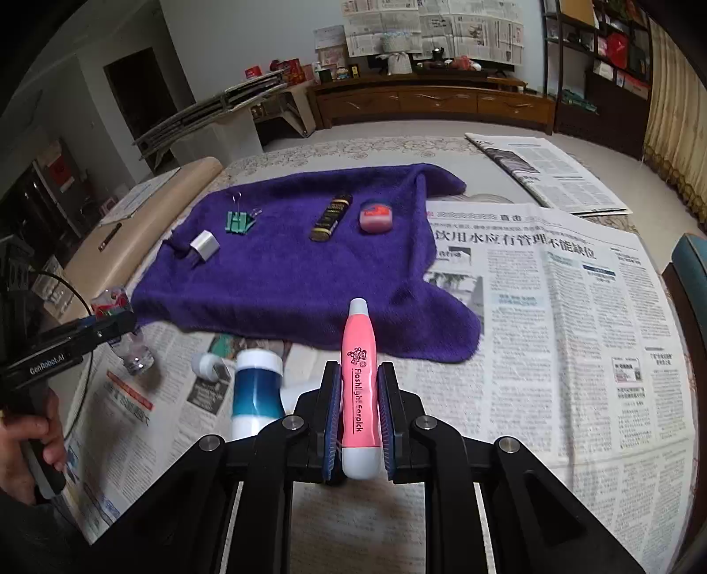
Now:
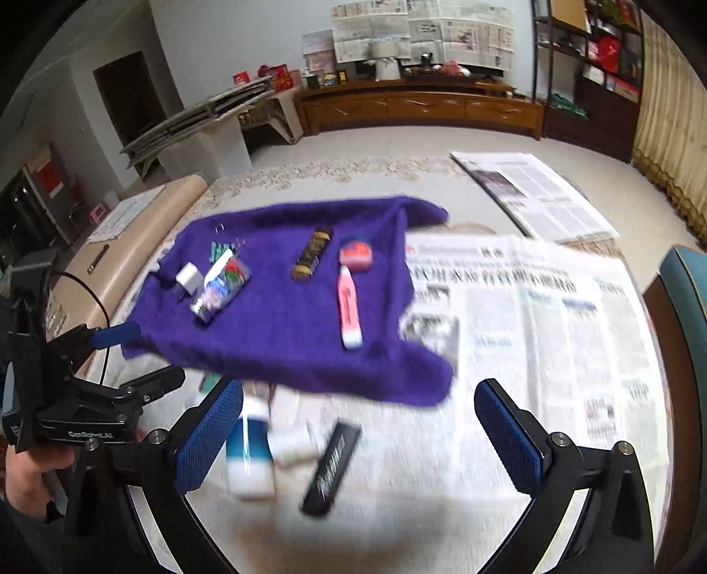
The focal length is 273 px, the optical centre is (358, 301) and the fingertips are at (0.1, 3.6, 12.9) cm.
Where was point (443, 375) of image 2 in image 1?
[471, 325]
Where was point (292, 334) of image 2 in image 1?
[310, 287]
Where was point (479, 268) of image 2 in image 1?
[498, 231]
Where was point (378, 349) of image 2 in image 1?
[402, 294]
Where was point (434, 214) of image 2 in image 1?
[452, 183]
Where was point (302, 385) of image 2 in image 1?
[319, 339]
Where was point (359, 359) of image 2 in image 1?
[383, 306]
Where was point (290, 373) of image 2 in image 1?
[308, 324]
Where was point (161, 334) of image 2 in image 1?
[172, 295]
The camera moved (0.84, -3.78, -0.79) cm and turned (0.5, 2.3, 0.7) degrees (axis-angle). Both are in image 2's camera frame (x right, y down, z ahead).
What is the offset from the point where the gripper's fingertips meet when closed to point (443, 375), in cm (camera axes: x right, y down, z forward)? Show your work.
Match in image 1: (471, 325)
Lens distortion: too large to triangulate
Depth by eye: about 19.3 cm
Right of the camera: about 6.4 cm
Down from the camera: about 5.6 cm
From the fingertips = (right, down, depth) - fingertips = (6.4, 5.6, 19.3) - (0.1, 3.6, 12.9) = (6.3, 2.0, 6.4) cm
Between the fingers? no
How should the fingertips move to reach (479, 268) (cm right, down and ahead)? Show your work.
Match in image 1: (498, 231)
Lens distortion: too large to triangulate
Depth by eye: about 26.4 cm
Right of the camera: about 12.6 cm
Down from the camera: about -3.5 cm
From the fingertips = (right, down, depth) - fingertips = (12.6, -3.5, 26.4) - (0.1, 3.6, 12.9) = (12.5, -7.1, 13.5) cm
Between the fingers? no
